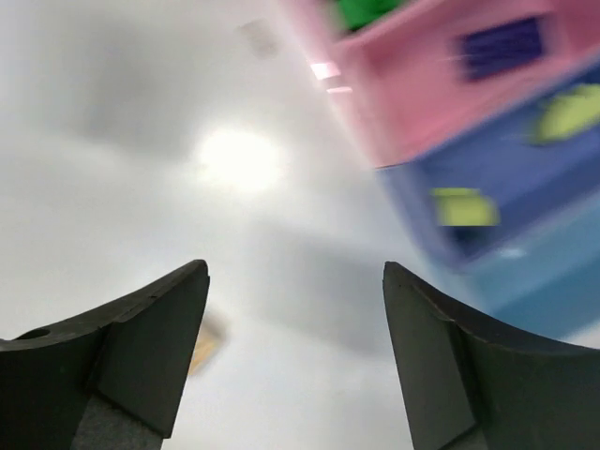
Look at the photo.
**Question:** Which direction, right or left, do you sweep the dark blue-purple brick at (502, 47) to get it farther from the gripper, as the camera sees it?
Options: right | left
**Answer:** right

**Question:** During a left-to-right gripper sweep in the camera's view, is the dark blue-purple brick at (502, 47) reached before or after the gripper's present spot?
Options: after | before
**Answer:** after

